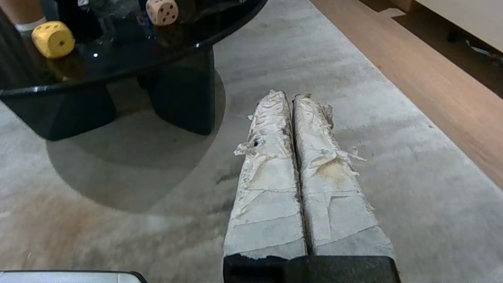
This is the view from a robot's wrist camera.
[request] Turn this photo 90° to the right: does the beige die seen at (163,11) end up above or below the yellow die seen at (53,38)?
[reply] Below
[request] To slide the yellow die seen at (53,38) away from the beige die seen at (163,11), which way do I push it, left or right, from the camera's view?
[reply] Left
